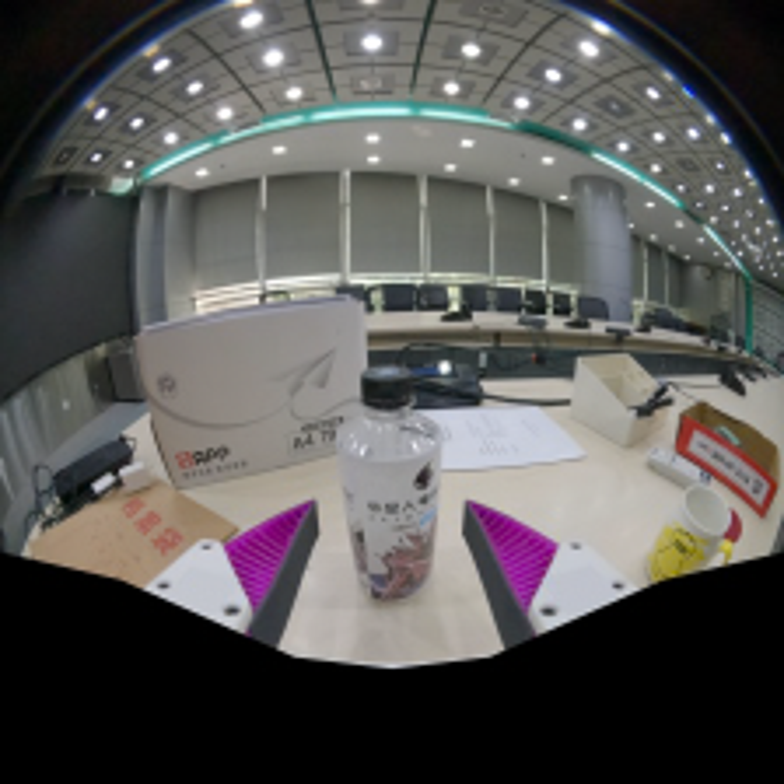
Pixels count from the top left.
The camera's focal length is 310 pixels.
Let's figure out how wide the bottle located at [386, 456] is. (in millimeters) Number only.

57

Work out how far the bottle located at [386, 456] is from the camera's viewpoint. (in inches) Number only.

6.5

